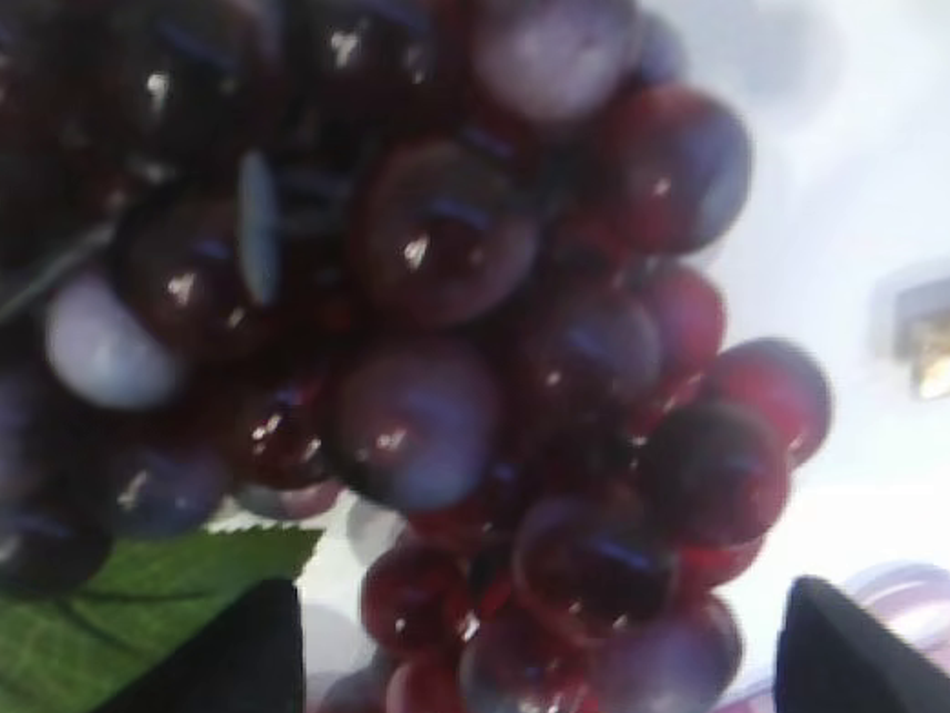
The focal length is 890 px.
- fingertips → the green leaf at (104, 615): 6.3 centimetres.
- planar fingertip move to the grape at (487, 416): Left: 0.6 centimetres / up: 4.0 centimetres.
